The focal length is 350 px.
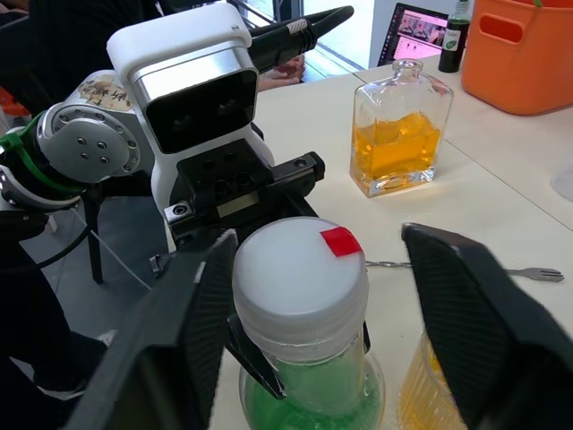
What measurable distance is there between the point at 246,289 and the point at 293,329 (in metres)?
0.016

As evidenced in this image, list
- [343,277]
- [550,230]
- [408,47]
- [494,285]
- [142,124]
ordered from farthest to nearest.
[408,47], [550,230], [142,124], [343,277], [494,285]

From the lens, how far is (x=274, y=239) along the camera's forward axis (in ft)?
0.331

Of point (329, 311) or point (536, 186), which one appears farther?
point (536, 186)

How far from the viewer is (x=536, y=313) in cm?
6.1

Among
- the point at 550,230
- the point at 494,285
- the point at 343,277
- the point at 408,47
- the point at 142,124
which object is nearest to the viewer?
the point at 494,285

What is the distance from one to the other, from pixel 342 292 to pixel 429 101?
33.9cm

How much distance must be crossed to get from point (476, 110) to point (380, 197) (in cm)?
28.6

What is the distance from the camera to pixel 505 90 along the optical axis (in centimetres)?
52.2

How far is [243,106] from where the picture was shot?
0.428 feet

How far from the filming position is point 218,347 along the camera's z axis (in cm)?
8.8

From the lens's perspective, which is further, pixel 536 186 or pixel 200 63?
pixel 536 186

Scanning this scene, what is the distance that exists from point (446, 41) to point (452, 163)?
1.053ft

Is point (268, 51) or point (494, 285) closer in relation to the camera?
point (494, 285)

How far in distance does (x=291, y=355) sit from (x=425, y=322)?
37mm

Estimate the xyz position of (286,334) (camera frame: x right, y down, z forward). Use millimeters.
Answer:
(0, 30, 87)

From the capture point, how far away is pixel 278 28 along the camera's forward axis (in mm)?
144

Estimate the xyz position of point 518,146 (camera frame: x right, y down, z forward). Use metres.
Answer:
(0.322, -0.090, 0.482)

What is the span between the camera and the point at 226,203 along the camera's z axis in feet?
0.468

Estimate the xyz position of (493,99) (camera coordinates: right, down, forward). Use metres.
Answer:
(0.326, -0.176, 0.547)

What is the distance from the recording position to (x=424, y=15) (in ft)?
3.261

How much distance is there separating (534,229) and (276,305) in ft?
1.251

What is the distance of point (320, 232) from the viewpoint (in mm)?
101
